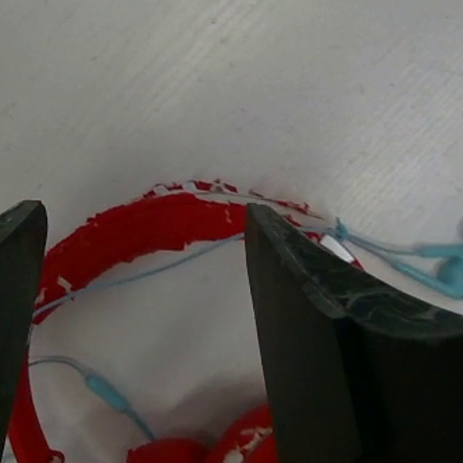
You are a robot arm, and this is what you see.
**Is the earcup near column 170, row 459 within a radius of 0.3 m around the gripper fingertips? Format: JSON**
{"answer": true}

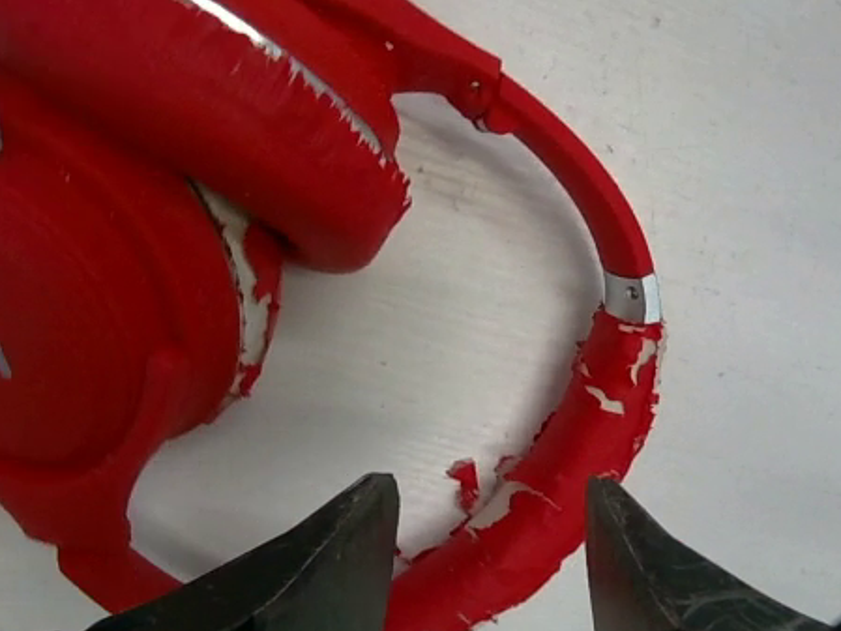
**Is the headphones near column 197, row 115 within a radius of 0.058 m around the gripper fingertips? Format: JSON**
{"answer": false}

